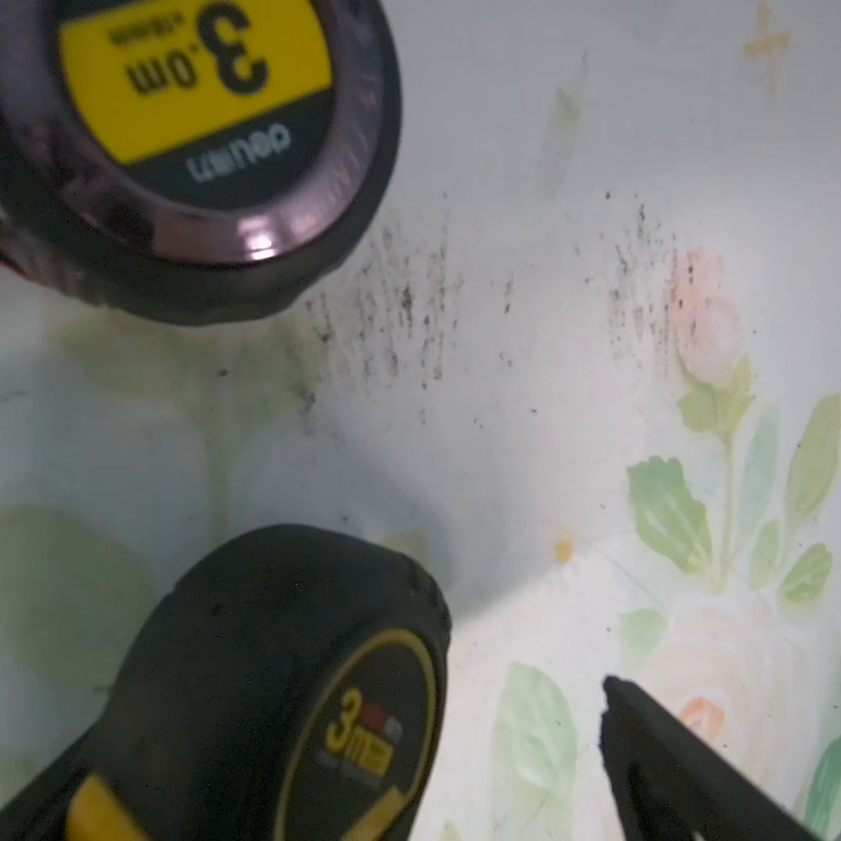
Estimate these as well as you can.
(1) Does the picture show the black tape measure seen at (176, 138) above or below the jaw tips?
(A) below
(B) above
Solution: (B) above
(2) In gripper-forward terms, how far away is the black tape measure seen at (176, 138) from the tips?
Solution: 0.8 centimeters
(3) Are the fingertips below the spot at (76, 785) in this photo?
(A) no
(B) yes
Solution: (A) no
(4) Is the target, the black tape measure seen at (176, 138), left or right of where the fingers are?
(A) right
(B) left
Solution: (B) left
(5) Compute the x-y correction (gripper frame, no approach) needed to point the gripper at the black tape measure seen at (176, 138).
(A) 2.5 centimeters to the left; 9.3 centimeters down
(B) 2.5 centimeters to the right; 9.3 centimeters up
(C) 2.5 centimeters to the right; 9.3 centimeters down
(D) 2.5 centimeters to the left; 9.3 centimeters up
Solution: (D) 2.5 centimeters to the left; 9.3 centimeters up
